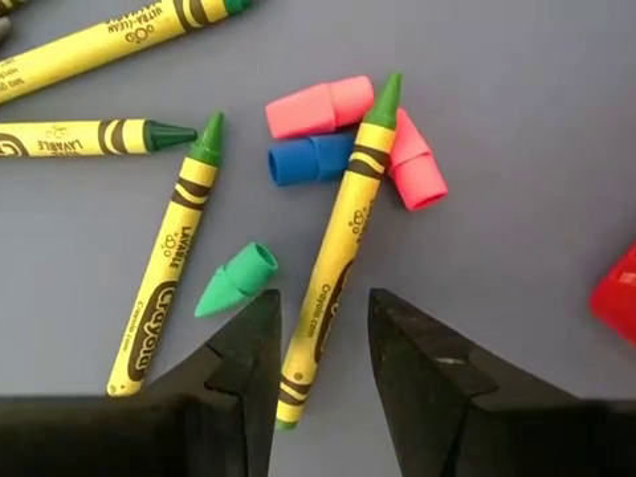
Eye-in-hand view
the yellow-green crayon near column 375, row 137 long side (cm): 9.3
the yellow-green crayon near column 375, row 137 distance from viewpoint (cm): 9.7
